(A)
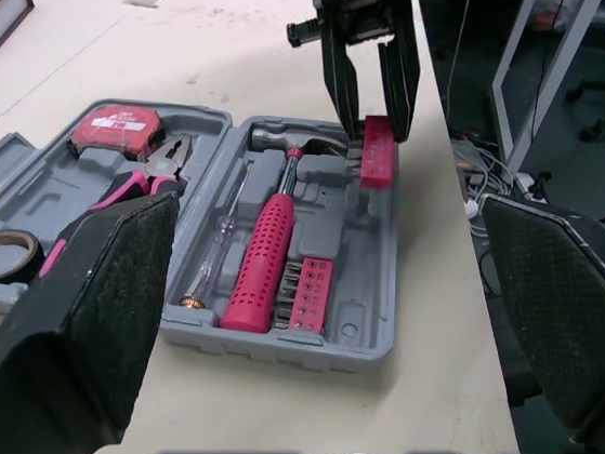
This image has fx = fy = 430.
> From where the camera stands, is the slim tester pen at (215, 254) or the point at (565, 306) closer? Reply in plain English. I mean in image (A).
The point at (565, 306) is closer to the camera.
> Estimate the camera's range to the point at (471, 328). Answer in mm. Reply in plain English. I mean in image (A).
Roughly 231 millimeters.
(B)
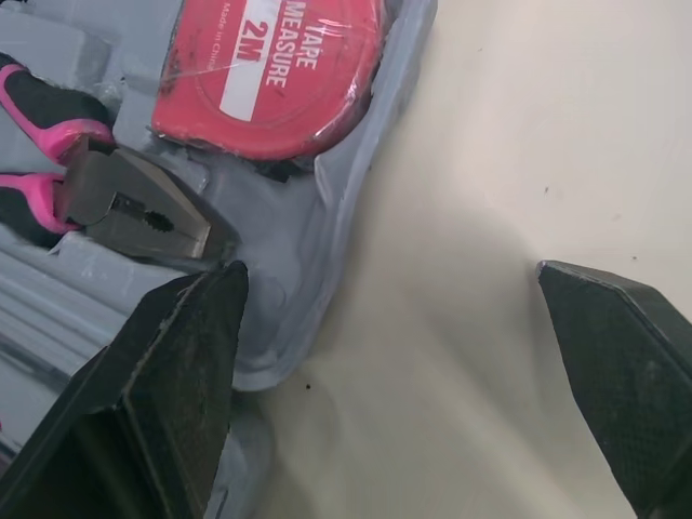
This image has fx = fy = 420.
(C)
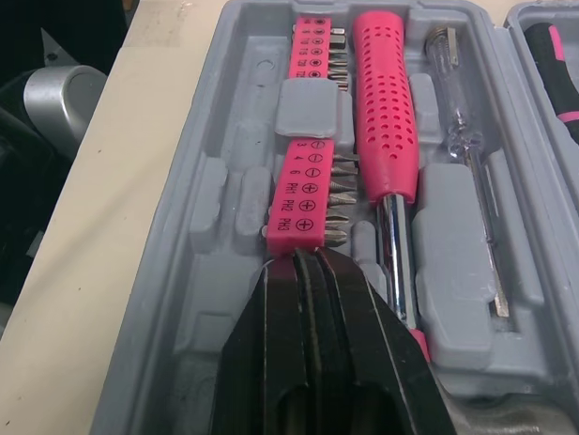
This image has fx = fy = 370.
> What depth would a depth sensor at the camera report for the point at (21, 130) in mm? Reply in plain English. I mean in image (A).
Close to 369 millimeters.
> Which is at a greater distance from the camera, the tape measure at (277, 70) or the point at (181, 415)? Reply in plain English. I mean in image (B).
I'd go with the tape measure at (277, 70).
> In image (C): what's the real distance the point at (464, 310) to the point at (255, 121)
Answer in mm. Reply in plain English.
It comes to 102 millimeters.
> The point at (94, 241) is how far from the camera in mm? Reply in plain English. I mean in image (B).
The depth is 111 millimeters.
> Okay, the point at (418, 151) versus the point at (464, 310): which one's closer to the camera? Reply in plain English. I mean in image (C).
I'd say the point at (464, 310).
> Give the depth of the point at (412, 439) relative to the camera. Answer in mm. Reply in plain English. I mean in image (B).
It's roughly 108 millimeters from the lens.
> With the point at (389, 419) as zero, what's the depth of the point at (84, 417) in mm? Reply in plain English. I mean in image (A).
Approximately -129 millimeters.
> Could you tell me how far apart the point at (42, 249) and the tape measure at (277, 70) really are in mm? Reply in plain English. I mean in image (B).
That's roughly 84 millimeters.
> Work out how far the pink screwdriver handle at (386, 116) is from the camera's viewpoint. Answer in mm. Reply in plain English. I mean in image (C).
132 millimeters or so.
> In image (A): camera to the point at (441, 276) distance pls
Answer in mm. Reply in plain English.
259 millimeters from the camera.
